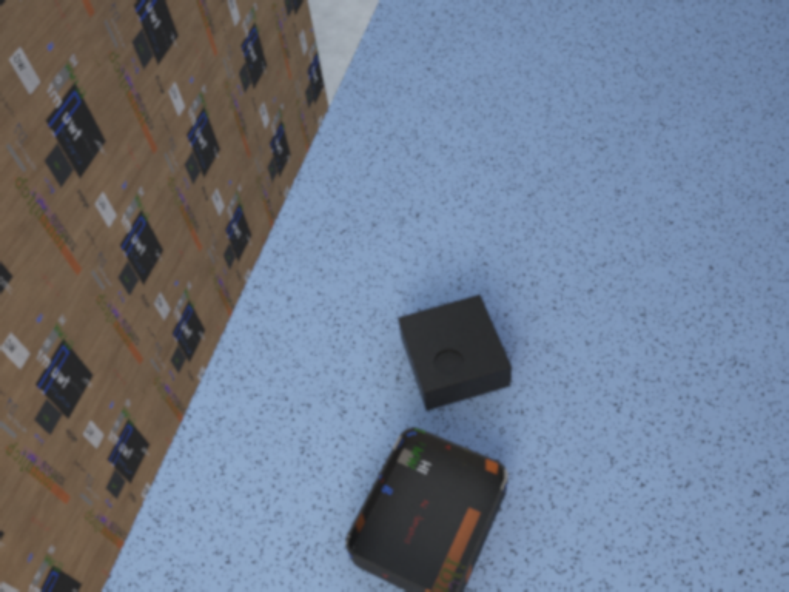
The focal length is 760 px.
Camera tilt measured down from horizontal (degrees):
54
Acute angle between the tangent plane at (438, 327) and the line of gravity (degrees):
90
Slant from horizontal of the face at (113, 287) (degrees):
90
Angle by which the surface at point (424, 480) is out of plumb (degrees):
90
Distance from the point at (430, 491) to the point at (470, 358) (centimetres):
10.5
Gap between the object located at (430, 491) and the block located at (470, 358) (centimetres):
2.6
